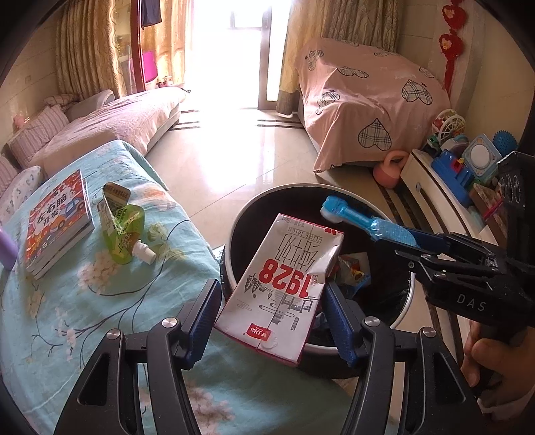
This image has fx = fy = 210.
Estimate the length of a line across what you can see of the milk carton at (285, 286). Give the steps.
Real span ~ 4.1 cm
Opposite edges: (244, 272), (319, 299)
Span in the image = sqrt((319 - 244)**2 + (299 - 272)**2) = 80 px
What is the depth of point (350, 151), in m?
0.987
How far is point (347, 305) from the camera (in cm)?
8.6
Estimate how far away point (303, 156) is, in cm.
126.2
